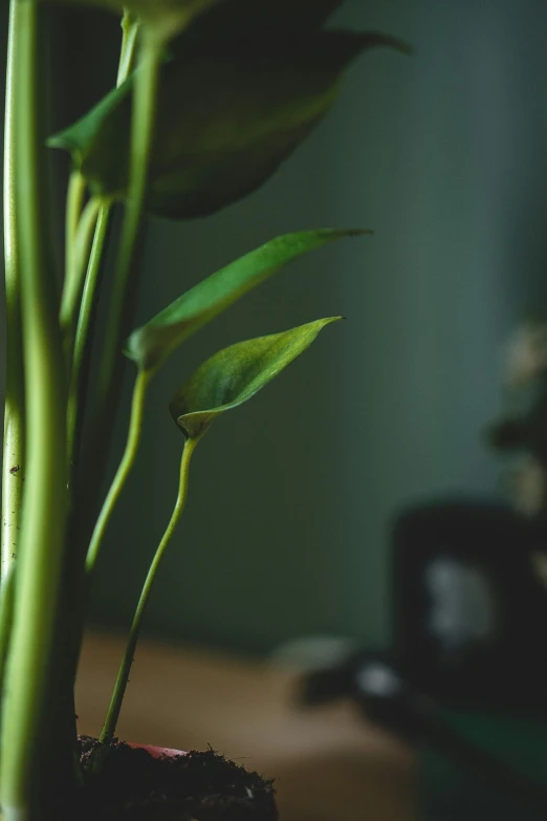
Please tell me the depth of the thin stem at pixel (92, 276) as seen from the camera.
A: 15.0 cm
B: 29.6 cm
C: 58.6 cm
B
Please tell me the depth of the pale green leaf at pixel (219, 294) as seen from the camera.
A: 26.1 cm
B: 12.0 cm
A
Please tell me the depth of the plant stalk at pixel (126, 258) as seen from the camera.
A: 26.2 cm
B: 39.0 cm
A
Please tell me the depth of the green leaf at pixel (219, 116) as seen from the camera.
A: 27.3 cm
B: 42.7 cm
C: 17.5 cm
A
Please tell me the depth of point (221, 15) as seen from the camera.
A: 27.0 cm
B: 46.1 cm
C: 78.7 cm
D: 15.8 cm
A
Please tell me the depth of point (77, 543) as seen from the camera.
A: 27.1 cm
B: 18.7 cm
A
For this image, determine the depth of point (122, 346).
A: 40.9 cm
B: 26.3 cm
B
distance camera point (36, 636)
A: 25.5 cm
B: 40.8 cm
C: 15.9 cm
A
